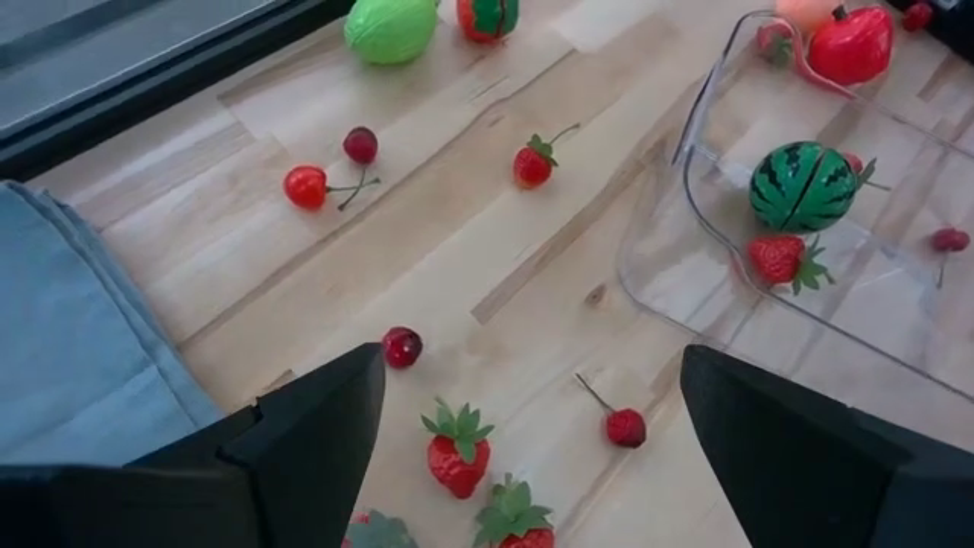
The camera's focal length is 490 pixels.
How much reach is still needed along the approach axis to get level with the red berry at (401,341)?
Something like 143 mm.
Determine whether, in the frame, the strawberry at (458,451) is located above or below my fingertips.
The strawberry at (458,451) appears below the fingertips in the frame.
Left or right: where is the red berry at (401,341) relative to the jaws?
The answer is left.
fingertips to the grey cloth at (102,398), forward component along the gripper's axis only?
Roughly 106 mm.
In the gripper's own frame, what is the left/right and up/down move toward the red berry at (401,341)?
To line the gripper up with the red berry at (401,341) in its own frame, it should move 59 mm left and 68 mm down.
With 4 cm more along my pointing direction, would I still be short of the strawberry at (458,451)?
Yep.
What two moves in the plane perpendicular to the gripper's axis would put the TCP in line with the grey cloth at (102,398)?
Move the gripper 199 mm left and 80 mm down.
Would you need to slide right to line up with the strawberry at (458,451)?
Nope.
